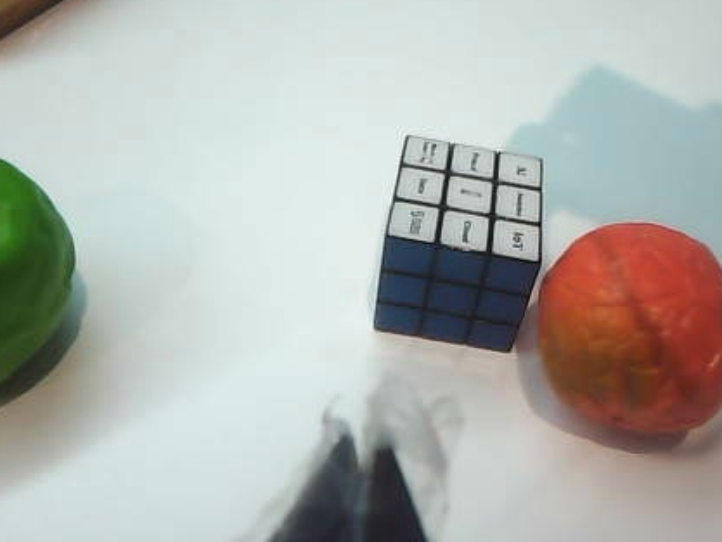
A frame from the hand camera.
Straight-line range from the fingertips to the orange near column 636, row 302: 18 cm.
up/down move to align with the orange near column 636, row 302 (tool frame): Down by 9 cm.
